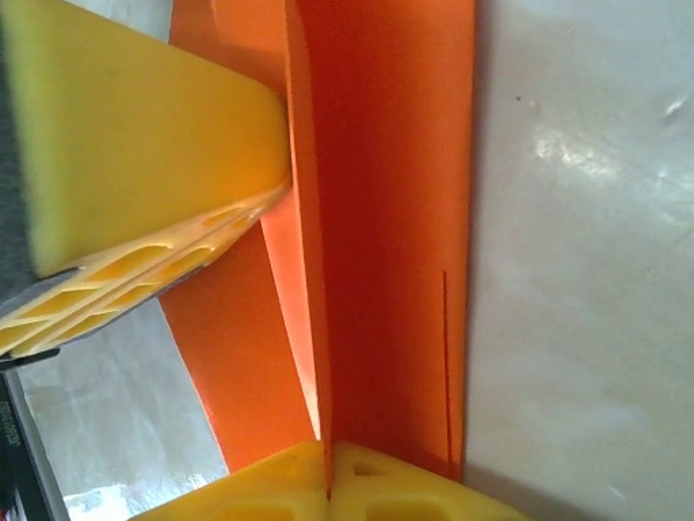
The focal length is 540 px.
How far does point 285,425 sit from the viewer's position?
0.106m

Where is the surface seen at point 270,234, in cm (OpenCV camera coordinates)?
(-1.4, -0.5, 9.9)

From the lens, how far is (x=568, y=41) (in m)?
0.069

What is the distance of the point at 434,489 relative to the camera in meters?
0.073

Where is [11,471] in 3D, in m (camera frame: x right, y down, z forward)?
(-0.198, 0.125, 0.301)

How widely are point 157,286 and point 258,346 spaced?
24mm

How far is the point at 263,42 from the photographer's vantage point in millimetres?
99

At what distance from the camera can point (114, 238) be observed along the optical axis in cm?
6.3

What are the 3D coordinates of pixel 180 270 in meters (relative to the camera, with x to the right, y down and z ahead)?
(-0.032, 0.002, 0.100)

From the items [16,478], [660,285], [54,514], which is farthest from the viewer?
[16,478]

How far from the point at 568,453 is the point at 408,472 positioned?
0.072ft

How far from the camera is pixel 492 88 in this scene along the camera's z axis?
0.077 metres

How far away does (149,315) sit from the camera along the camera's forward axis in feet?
0.550

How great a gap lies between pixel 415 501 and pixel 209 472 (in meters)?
0.088

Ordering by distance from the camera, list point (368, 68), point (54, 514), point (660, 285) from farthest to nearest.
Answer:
point (54, 514) → point (368, 68) → point (660, 285)

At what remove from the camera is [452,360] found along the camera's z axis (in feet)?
0.267

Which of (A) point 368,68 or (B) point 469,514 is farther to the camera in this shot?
(A) point 368,68

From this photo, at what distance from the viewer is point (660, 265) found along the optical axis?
62mm

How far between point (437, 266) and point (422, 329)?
10 millimetres

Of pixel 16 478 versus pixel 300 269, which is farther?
pixel 16 478

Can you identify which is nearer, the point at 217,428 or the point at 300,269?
the point at 300,269

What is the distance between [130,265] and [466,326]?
1.99 inches

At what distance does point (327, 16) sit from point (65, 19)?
0.043 meters
